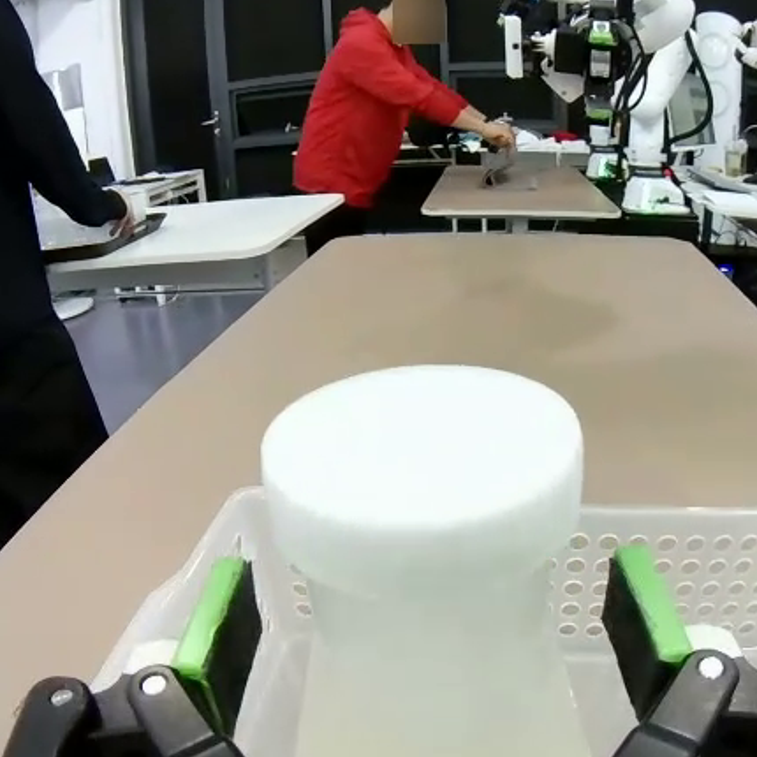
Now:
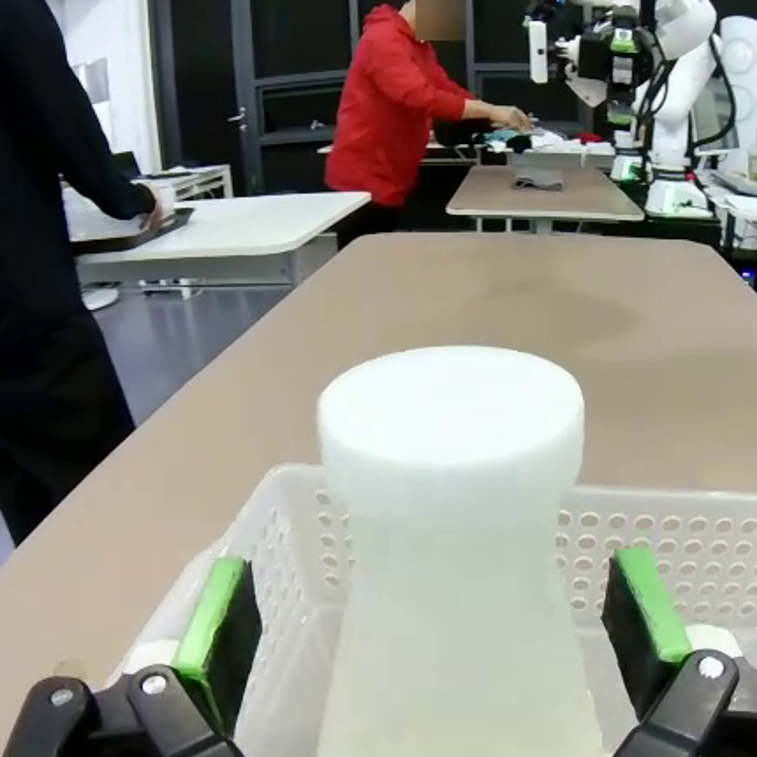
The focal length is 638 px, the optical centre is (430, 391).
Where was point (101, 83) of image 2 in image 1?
[75, 89]
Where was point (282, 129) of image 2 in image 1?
[256, 132]
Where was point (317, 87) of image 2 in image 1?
[291, 89]
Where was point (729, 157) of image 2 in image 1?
[706, 153]
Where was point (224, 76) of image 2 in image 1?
[197, 80]
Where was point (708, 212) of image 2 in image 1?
[685, 208]
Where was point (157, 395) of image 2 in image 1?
[131, 403]
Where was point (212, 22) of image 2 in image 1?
[184, 25]
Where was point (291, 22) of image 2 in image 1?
[264, 24]
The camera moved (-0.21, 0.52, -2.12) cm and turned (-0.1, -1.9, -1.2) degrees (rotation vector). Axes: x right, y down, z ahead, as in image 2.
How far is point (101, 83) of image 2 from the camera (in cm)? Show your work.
In image 1: (75, 89)
Lens distortion: too large to triangulate
Estimated depth ≈ 459.1 cm
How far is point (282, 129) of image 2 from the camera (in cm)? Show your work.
In image 1: (256, 132)
Lens distortion: too large to triangulate
Estimated depth ≈ 471.6 cm
